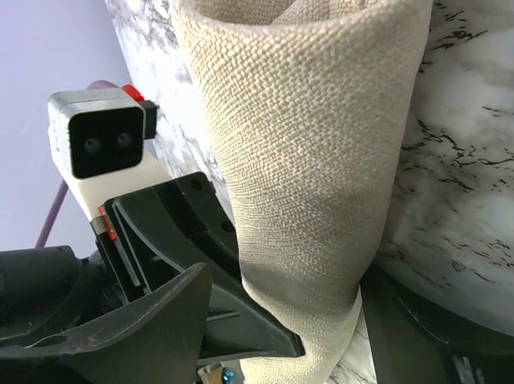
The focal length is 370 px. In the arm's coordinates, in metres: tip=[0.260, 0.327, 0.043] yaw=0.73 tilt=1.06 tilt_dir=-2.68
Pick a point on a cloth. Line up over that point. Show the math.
Cloth: at (302, 81)
Spot straight below the gripper: (284, 272)
Gap right in the picture ≈ 0.030 m
Gap up in the picture ≈ 0.085 m
Picture right, in the arm's axes = (cos(yaw), sin(yaw)) = (cos(0.73), sin(0.73)) = (0.745, 0.667)
Picture up, in the arm's axes = (-sin(yaw), cos(yaw)) = (-0.667, 0.745)
Move = gap right × picture right + gap up × picture up = 0.030 × (0.745, 0.667) + 0.085 × (-0.667, 0.745) = (-0.034, 0.083) m
Goal = tip + move = (0.260, 0.327) + (-0.034, 0.083) = (0.226, 0.410) m
Distance to move = √((-0.034)² + 0.083²) = 0.090 m
Lined up before the move (within 0.02 m)? 0.090 ≥ 0.02, so no
